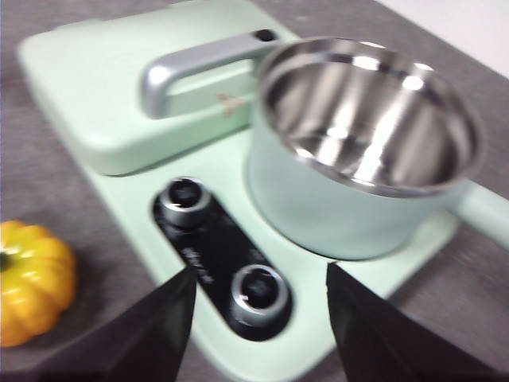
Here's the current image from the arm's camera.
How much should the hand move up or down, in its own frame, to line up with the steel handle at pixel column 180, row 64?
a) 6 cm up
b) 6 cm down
a
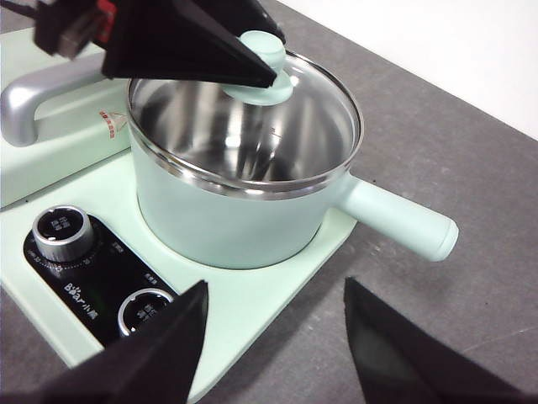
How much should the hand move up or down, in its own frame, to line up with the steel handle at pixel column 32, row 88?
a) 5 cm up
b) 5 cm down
a
